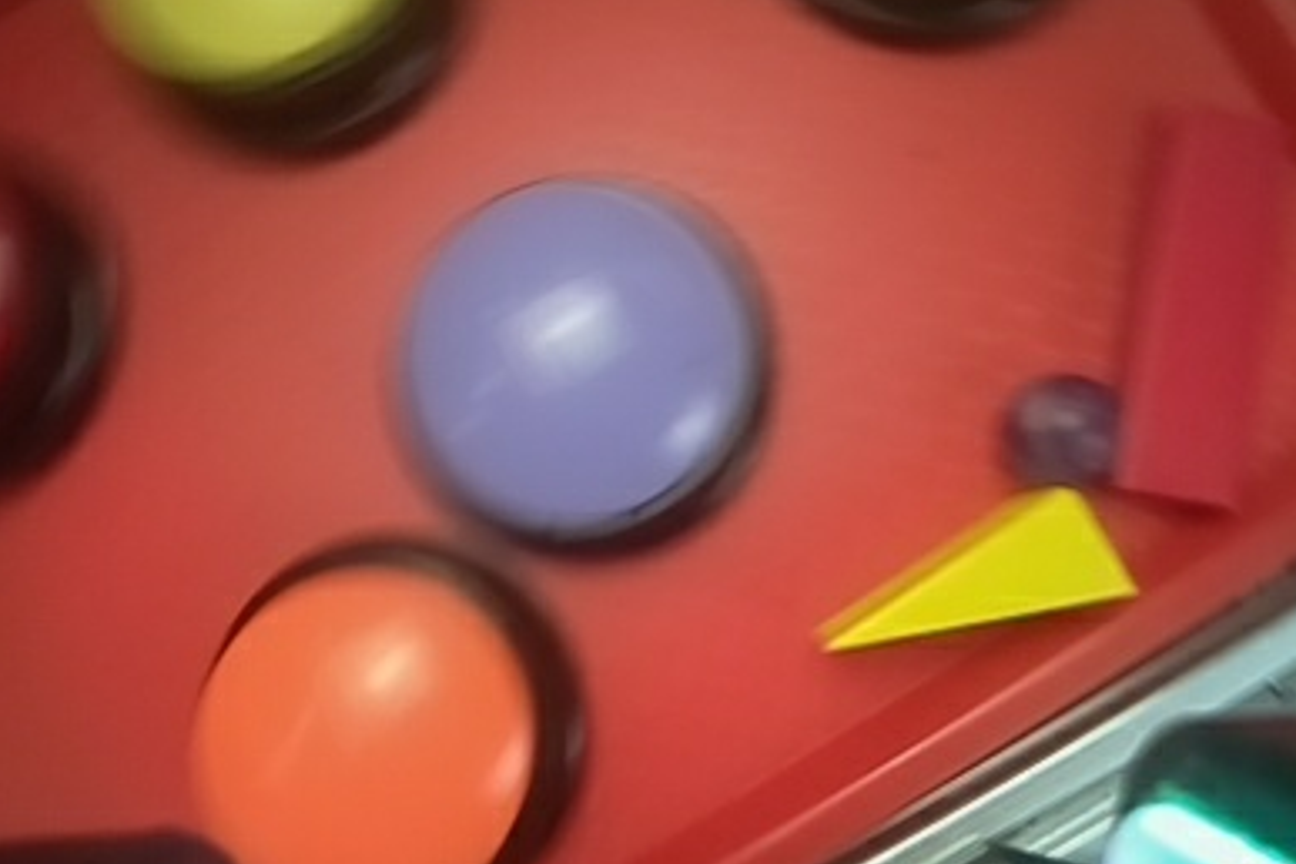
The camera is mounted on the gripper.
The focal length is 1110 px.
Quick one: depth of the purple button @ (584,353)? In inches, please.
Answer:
The depth of the purple button @ (584,353) is 9.2 in.
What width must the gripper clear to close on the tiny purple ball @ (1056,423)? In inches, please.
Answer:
Measured across, the tiny purple ball @ (1056,423) comes to 1.0 in.
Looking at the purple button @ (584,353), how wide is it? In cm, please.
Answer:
The purple button @ (584,353) measures 7.9 cm across.
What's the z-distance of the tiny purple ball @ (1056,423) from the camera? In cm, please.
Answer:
Relative to the camera, the tiny purple ball @ (1056,423) sits at a depth of 24.0 cm.
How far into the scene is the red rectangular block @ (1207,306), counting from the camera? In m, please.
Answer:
The red rectangular block @ (1207,306) is at a depth of 0.250 m.
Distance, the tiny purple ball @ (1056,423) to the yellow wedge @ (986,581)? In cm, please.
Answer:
Straight-line distance, the tiny purple ball @ (1056,423) to the yellow wedge @ (986,581): 3.9 cm.
